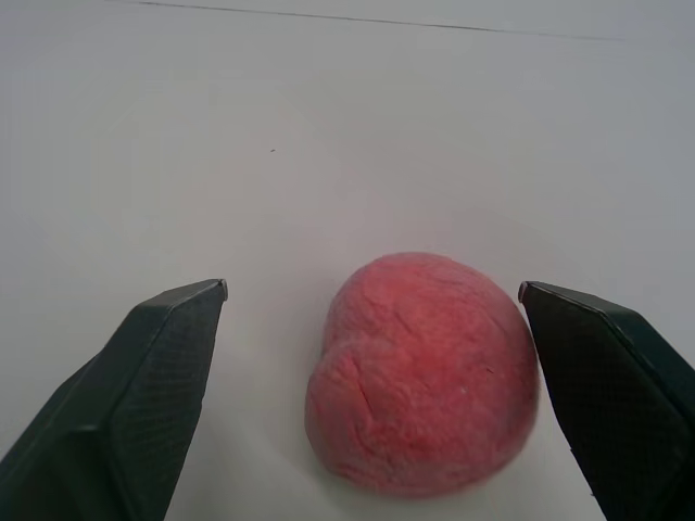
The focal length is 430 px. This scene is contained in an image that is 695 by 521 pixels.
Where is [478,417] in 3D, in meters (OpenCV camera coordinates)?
(0.025, 0.029, 0.077)

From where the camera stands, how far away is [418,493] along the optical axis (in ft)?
0.264

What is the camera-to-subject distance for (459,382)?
7.8 cm

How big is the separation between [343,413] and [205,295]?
0.114ft

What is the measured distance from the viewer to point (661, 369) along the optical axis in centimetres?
6.0

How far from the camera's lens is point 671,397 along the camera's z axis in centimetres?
5.7

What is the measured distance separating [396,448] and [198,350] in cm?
4.1

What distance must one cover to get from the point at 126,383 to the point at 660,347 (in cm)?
7.7

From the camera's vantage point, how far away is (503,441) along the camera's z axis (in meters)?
0.080

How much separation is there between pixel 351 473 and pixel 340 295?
1.45 inches

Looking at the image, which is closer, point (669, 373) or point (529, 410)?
point (669, 373)

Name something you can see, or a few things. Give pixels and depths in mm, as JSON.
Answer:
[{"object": "peach", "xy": [424, 375], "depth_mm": 78}]

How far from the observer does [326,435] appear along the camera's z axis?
0.085 meters

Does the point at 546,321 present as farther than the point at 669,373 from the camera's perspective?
Yes

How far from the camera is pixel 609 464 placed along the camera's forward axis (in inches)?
2.66

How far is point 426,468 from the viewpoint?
2.98 inches

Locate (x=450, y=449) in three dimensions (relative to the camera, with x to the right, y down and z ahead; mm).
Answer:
(19, 34, 75)
